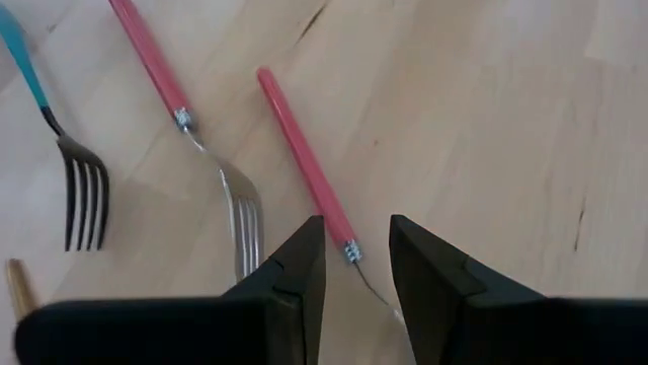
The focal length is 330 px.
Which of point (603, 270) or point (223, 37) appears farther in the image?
point (223, 37)

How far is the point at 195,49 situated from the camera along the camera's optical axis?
7.41 inches

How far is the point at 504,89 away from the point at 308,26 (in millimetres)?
114

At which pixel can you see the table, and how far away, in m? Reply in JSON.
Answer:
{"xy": [506, 121], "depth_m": 0.168}

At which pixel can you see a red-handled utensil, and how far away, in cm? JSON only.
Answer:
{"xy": [300, 152], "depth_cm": 15.2}

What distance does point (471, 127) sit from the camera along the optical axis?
16.8 centimetres

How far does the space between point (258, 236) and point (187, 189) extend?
0.04 metres

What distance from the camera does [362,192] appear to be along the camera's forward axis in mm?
159

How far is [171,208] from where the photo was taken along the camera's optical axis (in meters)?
0.16

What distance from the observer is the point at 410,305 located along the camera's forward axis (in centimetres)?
8.6

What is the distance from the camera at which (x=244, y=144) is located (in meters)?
0.17

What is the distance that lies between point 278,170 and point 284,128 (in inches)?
0.84

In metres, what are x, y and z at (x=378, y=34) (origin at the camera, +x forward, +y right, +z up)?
(0.186, 0.031, 0.083)

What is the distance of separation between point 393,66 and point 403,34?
0.02m

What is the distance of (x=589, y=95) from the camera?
17.0 centimetres

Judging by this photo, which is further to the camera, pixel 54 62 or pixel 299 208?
pixel 54 62

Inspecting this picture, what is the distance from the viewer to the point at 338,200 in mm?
158

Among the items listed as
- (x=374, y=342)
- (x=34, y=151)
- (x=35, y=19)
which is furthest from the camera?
(x=35, y=19)

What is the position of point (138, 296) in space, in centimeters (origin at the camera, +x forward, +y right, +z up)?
(14.9, -8.4, -5.2)
